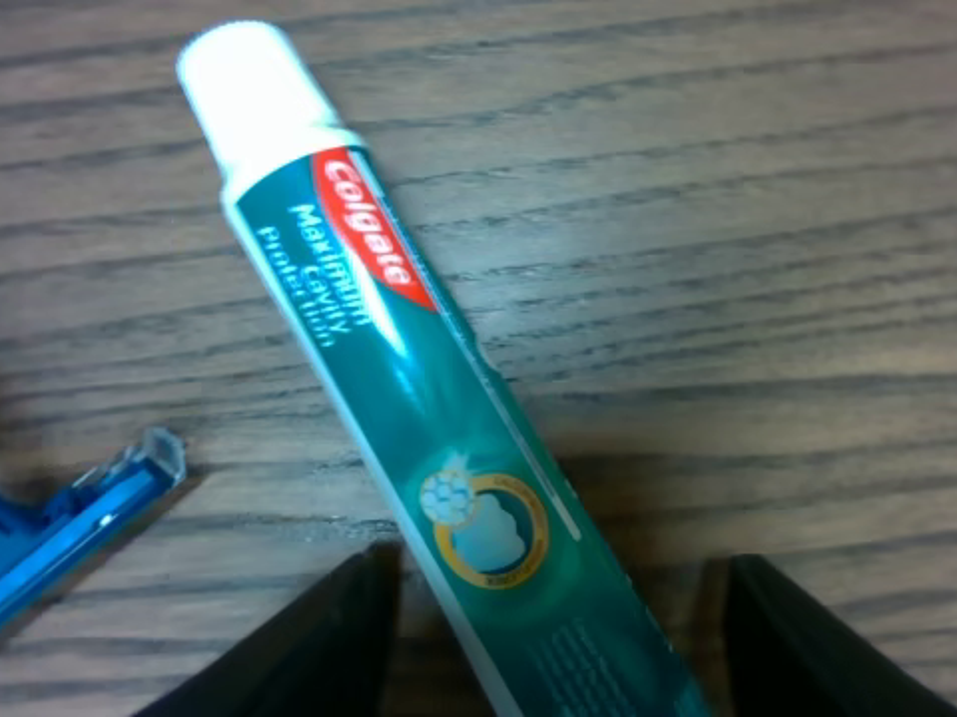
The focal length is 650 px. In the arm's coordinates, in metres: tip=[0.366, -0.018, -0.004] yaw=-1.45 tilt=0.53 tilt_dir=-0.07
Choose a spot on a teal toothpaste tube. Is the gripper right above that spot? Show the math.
Teal toothpaste tube: pixel (567, 648)
Where the gripper would land: (545, 593)
Offset right in the image ≈ 0.002 m
Offset up in the image ≈ -0.004 m
Image right, in the arm's axes = (cos(yaw), sin(yaw)) = (cos(-1.45), sin(-1.45)) = (0.121, -0.993)
Image up, in the arm's axes = (-sin(yaw), cos(yaw)) = (0.993, 0.121)
Move = offset right × image right + offset up × image up = 0.002 × (0.121, -0.993) + (-0.004) × (0.993, 0.121) = (-0.004, -0.002) m
New position = tip + move = (0.366, -0.018) + (-0.004, -0.002) = (0.362, -0.020) m
Distance to move = √((-0.004)² + (-0.002)²) = 0.004 m
Lined up (within 0.02 m)? 0.004 < 0.02, so yes
